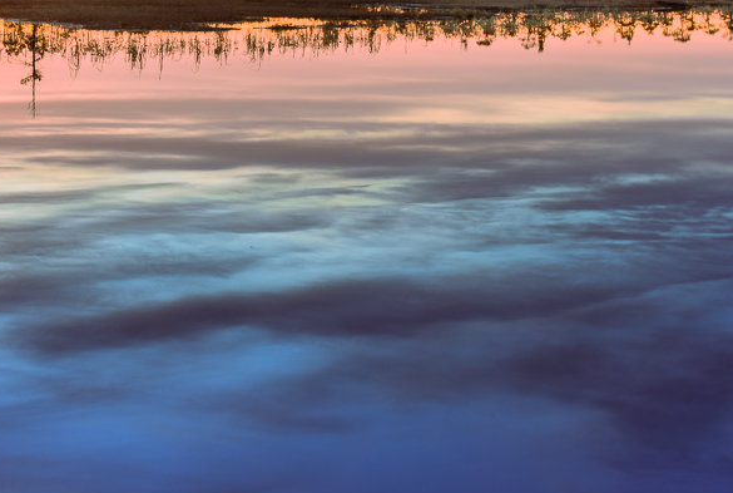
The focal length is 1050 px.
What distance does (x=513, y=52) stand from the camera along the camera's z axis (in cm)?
5096

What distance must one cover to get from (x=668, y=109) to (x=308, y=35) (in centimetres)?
2931

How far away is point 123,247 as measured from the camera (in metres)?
15.4

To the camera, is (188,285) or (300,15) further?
(300,15)

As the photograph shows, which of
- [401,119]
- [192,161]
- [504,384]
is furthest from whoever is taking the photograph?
[401,119]

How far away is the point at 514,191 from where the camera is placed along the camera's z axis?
19820mm

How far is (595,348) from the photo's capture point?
40.5ft

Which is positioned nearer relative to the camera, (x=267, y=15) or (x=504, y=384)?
(x=504, y=384)

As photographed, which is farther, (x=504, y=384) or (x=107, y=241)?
(x=107, y=241)

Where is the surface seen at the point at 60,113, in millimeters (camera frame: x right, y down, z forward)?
(-8520, -3692, 28604)

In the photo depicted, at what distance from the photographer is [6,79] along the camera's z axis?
3634 cm

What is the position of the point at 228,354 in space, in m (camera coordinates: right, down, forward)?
(-1.55, 1.20, 11.75)

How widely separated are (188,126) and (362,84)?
10725 mm

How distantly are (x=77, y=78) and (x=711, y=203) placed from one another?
24.6 metres

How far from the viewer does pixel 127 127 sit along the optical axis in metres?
26.3

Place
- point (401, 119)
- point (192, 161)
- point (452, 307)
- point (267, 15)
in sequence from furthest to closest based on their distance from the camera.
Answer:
point (267, 15), point (401, 119), point (192, 161), point (452, 307)

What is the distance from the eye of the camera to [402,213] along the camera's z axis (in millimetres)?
17846

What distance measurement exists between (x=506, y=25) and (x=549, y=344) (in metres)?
61.6

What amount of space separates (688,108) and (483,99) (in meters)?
6.13

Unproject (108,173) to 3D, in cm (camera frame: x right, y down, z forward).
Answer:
(-512, -144, 2047)

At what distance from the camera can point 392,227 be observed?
17.0 m

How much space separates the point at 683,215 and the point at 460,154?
6.00m

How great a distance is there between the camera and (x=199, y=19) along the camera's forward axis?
70.6 m
